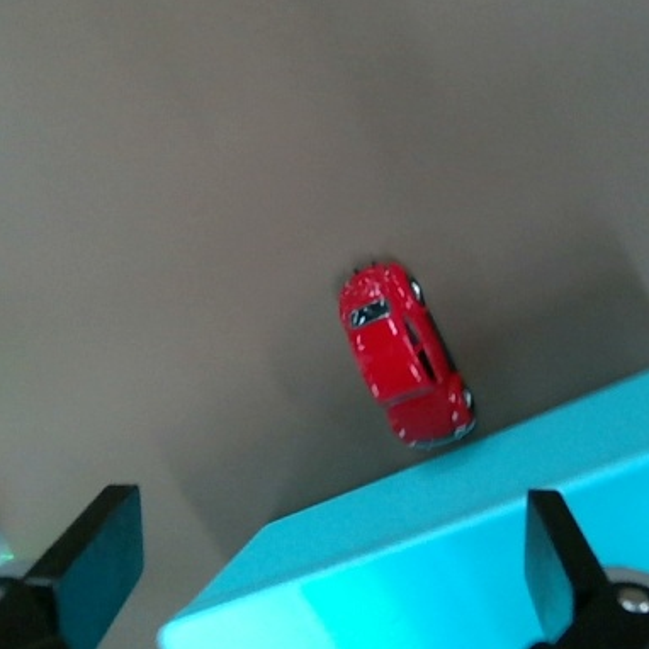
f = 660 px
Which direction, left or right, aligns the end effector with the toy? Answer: Right
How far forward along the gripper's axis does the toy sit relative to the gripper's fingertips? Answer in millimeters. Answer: 158 millimeters
